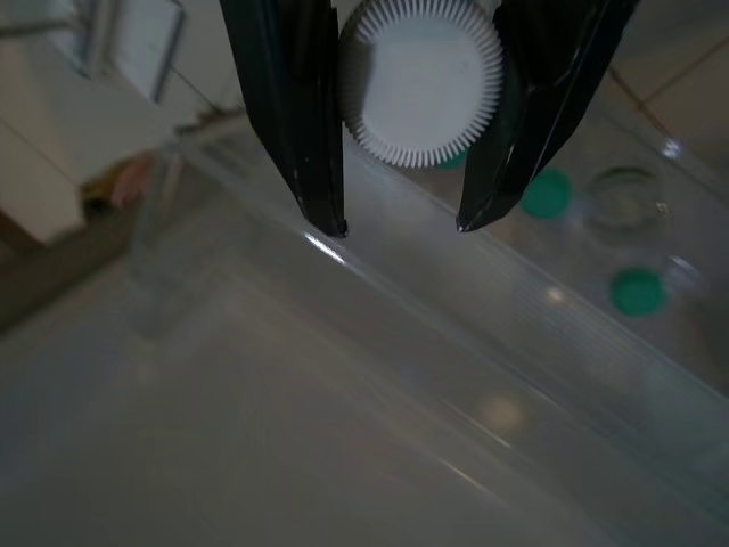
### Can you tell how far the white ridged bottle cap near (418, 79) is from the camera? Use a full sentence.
In camera coordinates, the white ridged bottle cap near (418, 79) has a depth of 7.5 cm.

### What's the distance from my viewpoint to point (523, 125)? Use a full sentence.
From the look of it, point (523, 125) is 7.3 cm from the camera.

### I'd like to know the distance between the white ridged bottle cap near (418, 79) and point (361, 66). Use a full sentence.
The distance of the white ridged bottle cap near (418, 79) from point (361, 66) is about 1.0 cm.

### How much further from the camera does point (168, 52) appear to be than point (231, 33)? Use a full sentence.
From the camera, point (168, 52) is more distant than point (231, 33) by 81.9 cm.

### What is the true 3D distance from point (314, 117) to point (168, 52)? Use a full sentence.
The real-world distance between point (314, 117) and point (168, 52) is approximately 99.8 cm.

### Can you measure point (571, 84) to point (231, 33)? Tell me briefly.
Point (571, 84) and point (231, 33) are 5.1 cm apart.

